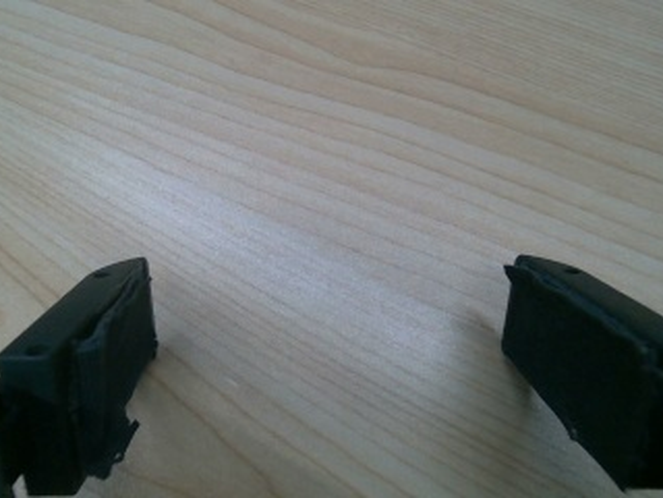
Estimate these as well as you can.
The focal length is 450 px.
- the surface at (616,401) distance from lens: 2.7 in.
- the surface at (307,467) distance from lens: 3.8 in.
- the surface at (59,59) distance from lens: 5.6 in.
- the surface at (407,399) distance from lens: 4.1 in.
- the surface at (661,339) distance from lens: 2.5 in.
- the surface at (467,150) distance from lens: 5.4 in.
